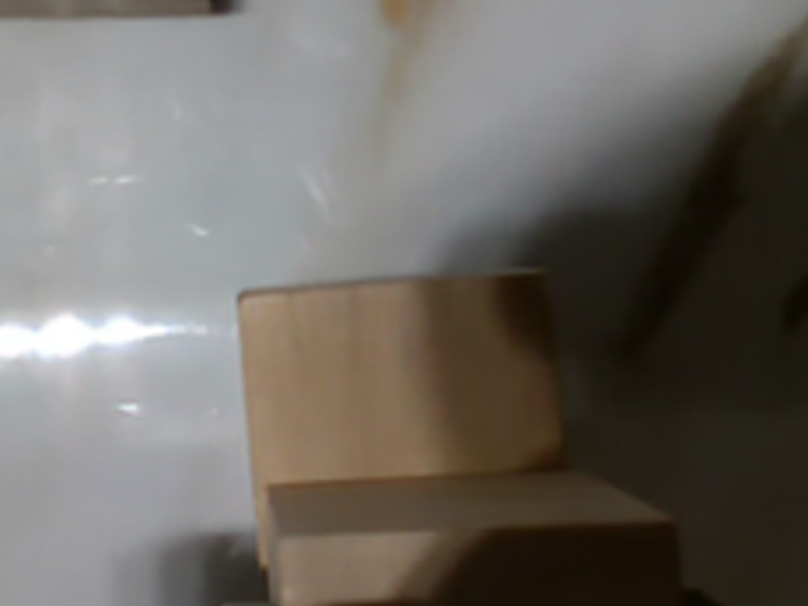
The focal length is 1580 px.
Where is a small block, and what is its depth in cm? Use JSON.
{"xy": [400, 383], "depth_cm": 23.8}
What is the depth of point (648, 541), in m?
0.186
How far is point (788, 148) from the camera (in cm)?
28.7
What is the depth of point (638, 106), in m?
0.288
